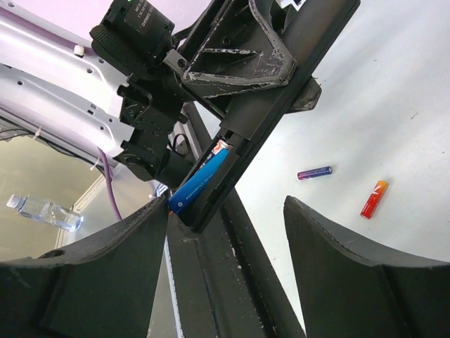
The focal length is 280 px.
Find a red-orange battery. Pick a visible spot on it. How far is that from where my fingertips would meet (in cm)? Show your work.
Where the fingertips would meet: pixel (225, 202), depth ≈ 14.9 cm
Red-orange battery: pixel (382, 186), depth ≈ 28.6 cm
Ahead = object depth - fingertip depth = 28.6 - 14.9 = 13.7 cm
Right of the fingertips ≈ 16.3 cm
Down from the fingertips ≈ -0.1 cm
Total distance = √(ahead² + right² + down²) = √(13.7² + 16.3² + (-0.1)²) = 21.3 cm
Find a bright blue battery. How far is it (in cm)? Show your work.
Pixel: (183, 197)
Opposite edges: (171, 210), (228, 153)
Size in the image = √((228 - 171)² + (210 - 153)²) = 81 px
Real size ≈ 4.2 cm
Depth = focal length · real size / size in the image = 280 · 4.2 / 81 = 14.5 cm
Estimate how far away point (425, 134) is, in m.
0.290
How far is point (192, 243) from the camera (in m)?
0.442
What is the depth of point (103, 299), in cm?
7.2
